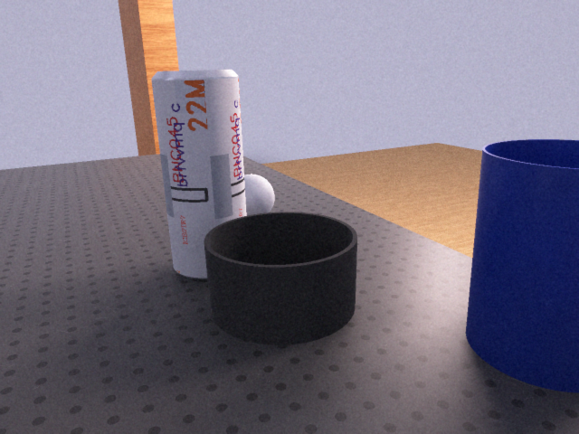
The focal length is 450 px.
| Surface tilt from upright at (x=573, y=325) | 1° |
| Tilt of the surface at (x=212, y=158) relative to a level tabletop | 90° |
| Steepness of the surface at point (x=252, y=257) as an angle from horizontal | 89° |
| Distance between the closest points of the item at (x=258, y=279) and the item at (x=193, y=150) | 0.4 centimeters |
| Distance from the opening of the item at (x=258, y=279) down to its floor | 3.8 centimeters |
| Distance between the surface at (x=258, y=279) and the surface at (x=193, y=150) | 9.5 centimeters |
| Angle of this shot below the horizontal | 18° |
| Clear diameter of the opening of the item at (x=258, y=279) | 8.1 centimeters |
